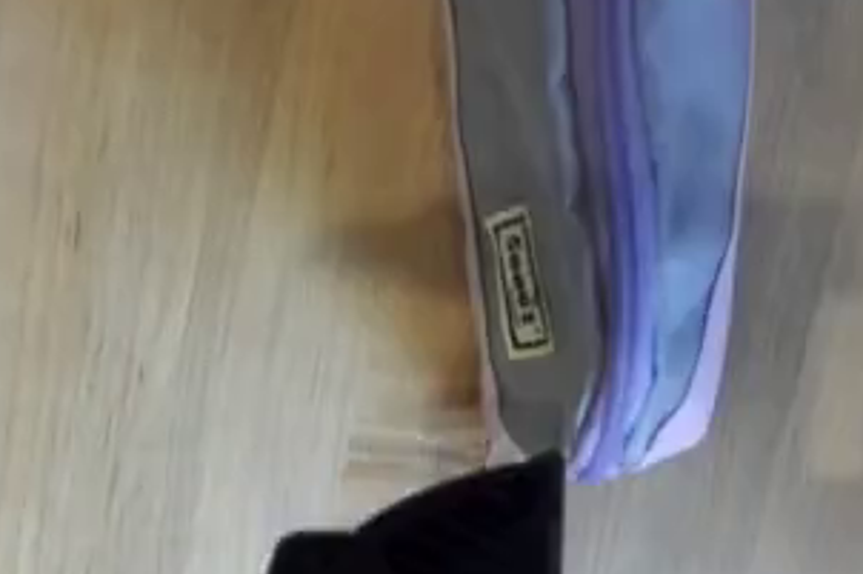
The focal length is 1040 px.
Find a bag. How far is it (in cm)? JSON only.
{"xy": [598, 1], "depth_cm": 23.8}
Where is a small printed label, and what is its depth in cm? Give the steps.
Location: (510, 227)
Edges: (507, 208), (531, 354)
Size in the image = sqrt((531 - 507)^2 + (354 - 208)^2) = 148 px
True size: about 3.8 cm
Distance from the camera = focal length * true size / size in the image = 1040 * 3.8 / 148 = 26.7 cm
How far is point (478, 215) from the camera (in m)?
0.278
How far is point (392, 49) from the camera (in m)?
0.334
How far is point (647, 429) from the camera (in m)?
0.289
